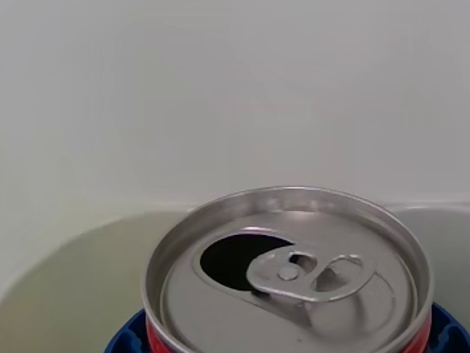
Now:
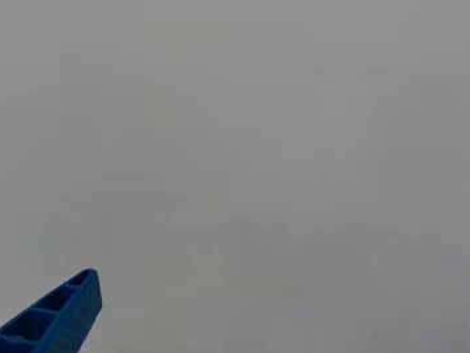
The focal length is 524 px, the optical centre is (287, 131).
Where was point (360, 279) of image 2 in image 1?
[405, 106]
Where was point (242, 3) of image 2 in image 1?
out of view
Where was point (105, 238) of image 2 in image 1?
[194, 109]
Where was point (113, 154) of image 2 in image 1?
[194, 38]
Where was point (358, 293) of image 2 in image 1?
[404, 118]
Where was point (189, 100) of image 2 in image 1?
out of view
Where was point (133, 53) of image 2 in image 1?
out of view
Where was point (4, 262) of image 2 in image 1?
[111, 144]
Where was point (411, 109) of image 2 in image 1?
out of view
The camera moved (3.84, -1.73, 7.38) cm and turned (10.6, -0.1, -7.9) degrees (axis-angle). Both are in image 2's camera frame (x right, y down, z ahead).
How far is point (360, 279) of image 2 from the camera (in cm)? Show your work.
In image 1: (405, 106)
Lens distortion: small
Without the rotation = (405, 106) rotated by (-10.6, 0.1, 7.9) degrees = (403, 220)
Parallax in y = 220 - 279 = -59 px
Pixels from centre = 220 - 131 = 89 px
Depth = (focal length * move down - pixels from centre * move ahead) / parallax = (524 * (-1.73) - 89 * 7.38) / (-59) = (-906.52 - 656.82) / (-59) = -1563.34 / (-59) = 26.5 cm
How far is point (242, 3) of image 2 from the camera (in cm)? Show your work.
In image 1: out of view, so can't triangulate
Depth ≈ 24.3 cm
